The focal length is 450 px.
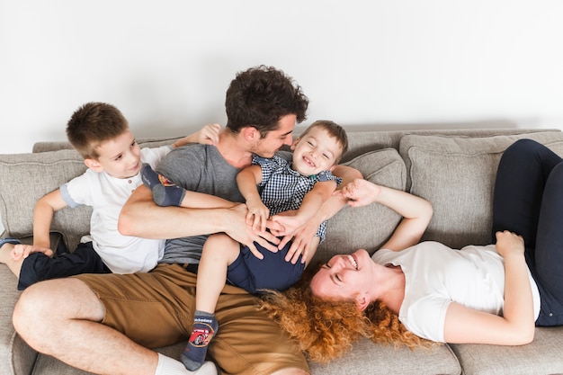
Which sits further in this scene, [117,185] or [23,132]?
[23,132]

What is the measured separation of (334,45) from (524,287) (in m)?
1.37

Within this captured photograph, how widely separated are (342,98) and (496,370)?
1.42 metres

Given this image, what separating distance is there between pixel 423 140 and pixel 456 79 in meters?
0.53

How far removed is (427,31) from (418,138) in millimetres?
571

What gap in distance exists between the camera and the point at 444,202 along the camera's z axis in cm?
204

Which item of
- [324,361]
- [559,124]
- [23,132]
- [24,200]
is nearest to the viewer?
[324,361]

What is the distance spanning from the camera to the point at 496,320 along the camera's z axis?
1.64 m

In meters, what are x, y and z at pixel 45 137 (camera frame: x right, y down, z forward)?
(-1.18, -0.25, 2.27)

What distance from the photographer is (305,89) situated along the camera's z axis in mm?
2320

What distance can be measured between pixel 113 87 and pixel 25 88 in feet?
1.32

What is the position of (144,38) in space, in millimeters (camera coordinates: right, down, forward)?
(-633, -689, 2096)

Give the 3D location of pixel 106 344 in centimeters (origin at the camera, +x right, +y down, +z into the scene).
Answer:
(-56, 50, 145)

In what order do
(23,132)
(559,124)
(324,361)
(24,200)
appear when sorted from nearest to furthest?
(324,361) → (24,200) → (23,132) → (559,124)

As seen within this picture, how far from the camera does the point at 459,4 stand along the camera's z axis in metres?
2.25

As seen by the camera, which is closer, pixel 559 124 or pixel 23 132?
pixel 23 132

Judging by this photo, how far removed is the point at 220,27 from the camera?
2125 millimetres

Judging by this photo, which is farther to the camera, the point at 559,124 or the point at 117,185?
the point at 559,124

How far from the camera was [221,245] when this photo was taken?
1.63 metres

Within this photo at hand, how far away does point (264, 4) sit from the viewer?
2.11 meters

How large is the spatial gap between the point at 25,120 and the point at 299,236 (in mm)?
1496

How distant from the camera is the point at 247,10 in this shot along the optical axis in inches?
83.0

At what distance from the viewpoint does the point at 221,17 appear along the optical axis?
211 centimetres
